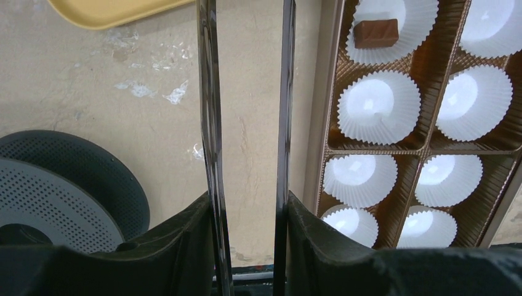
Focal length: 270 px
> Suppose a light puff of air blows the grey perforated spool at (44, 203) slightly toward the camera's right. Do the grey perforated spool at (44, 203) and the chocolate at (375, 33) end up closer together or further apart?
closer together
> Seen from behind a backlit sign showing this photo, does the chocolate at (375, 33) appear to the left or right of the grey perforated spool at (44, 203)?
left
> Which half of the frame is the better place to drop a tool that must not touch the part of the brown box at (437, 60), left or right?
left
